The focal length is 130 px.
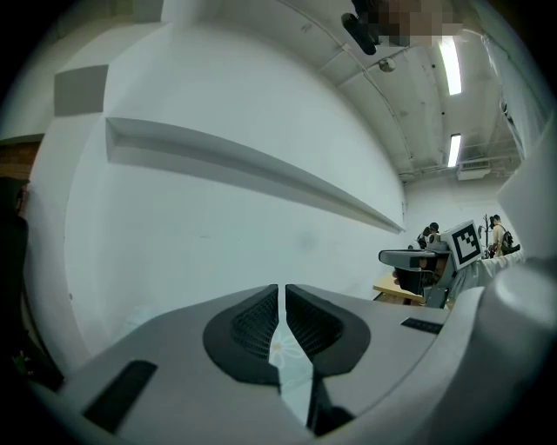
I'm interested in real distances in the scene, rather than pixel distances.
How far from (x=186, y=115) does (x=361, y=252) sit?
1925mm

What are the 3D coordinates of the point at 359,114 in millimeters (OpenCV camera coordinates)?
(1229, -1646, 1469)

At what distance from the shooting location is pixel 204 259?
577mm

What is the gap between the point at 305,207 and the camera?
0.94 metres

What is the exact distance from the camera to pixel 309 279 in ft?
3.08

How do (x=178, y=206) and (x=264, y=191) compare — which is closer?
(x=178, y=206)

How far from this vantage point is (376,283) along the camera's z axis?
89.3cm

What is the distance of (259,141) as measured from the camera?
1.883ft

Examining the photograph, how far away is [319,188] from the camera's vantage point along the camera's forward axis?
0.98 m

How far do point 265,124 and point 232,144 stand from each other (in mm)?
218

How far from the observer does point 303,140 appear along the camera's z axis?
2.428 ft

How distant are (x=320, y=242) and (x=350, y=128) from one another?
1.33 metres

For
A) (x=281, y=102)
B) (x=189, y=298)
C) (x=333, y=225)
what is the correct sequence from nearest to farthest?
1. (x=189, y=298)
2. (x=281, y=102)
3. (x=333, y=225)

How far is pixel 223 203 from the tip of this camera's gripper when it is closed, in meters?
0.62

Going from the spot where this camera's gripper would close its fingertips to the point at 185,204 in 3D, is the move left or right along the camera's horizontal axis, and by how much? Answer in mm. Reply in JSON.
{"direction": "left", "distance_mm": 445}

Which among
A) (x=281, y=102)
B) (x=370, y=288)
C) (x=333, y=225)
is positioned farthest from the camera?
(x=370, y=288)

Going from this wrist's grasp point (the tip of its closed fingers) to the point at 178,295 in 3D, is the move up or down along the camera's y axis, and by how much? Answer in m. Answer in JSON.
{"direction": "down", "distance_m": 0.300}

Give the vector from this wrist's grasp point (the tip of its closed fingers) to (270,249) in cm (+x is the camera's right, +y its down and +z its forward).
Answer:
(-6.1, 11.4, 66.1)

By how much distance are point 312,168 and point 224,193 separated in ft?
1.75

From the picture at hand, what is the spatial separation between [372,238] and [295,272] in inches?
56.46

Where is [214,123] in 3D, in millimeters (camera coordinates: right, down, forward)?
(-279, -426, 455)

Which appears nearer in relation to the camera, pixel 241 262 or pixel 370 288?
pixel 241 262

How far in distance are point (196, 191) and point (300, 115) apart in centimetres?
82.4

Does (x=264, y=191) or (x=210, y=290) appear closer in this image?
(x=210, y=290)

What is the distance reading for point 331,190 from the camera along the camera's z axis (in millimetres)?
998

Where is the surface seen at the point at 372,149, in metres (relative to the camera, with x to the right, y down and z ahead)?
(1.392, -1.075, 1.557)

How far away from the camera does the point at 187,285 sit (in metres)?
0.52
